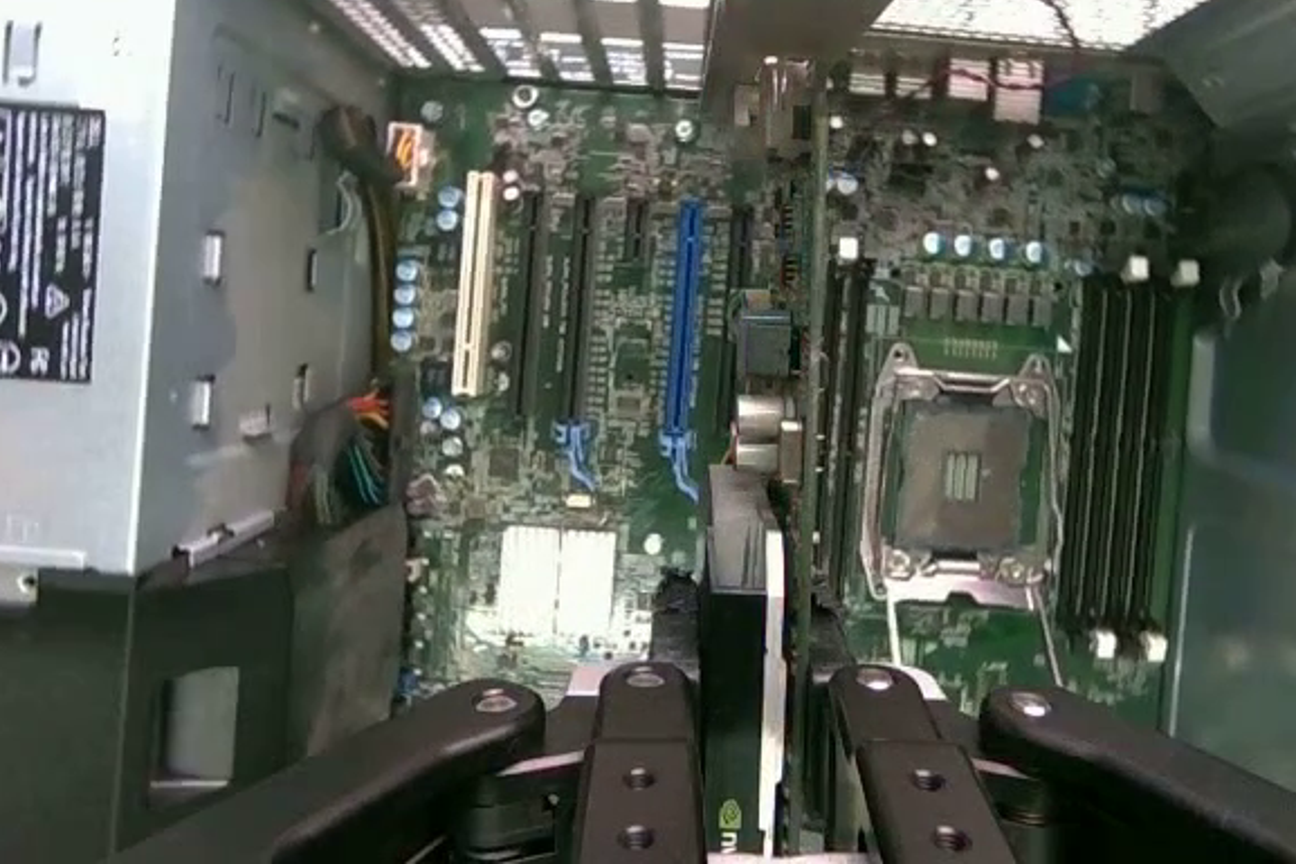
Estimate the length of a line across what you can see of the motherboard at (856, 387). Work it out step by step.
Actual size ~ 30.1 cm
Opposite edges: (415, 374), (1170, 397)
Size in pixels = sqrt((1170 - 415)**2 + (397 - 374)**2) = 755 px
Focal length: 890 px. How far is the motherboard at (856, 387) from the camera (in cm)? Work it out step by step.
Depth = focal length * actual size / size in pixels = 890 * 30.1 / 755 = 35.5 cm
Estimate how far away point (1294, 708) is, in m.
0.285
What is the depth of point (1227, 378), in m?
0.340
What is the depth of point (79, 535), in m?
0.203
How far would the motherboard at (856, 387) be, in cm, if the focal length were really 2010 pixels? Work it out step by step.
Depth = focal length * actual size / size in pixels = 2010 * 30.1 / 755 = 80.1 cm
